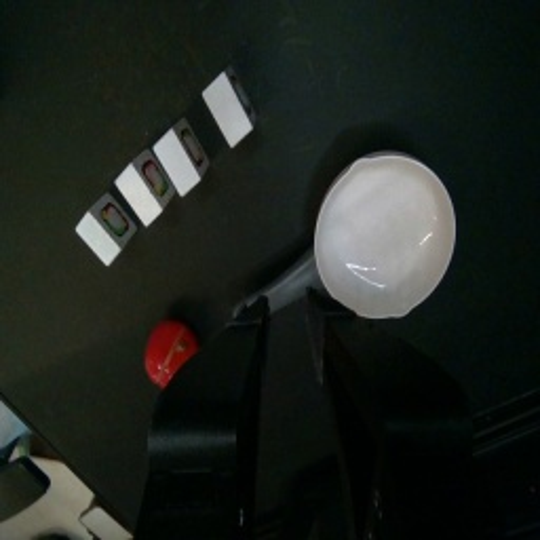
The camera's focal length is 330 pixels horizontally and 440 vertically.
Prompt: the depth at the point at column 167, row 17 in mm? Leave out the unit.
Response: 259

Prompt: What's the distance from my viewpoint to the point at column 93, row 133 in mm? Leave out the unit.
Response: 294

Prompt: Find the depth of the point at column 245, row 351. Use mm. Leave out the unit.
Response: 97

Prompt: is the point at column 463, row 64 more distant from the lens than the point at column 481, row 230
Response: No

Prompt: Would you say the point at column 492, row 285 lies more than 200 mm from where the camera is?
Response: Yes

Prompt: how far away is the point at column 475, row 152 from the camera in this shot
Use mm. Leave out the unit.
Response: 286

